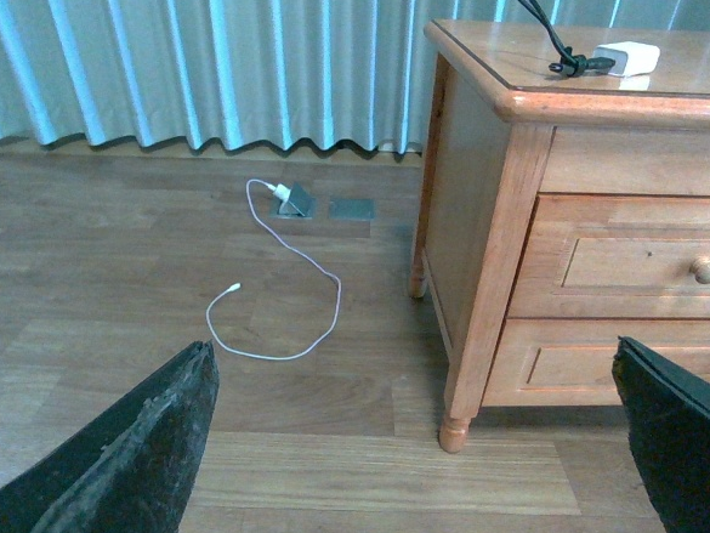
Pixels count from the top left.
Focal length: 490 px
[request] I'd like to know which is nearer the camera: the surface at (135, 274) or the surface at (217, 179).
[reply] the surface at (135, 274)
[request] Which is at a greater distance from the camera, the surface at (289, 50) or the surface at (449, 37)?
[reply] the surface at (289, 50)
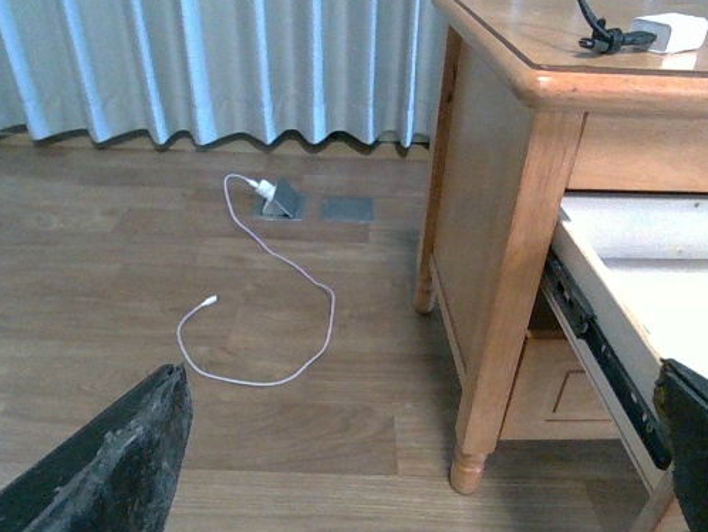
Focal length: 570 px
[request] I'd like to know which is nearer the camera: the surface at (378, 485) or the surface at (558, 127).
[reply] the surface at (558, 127)
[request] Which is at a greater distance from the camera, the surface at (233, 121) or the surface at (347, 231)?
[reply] the surface at (233, 121)
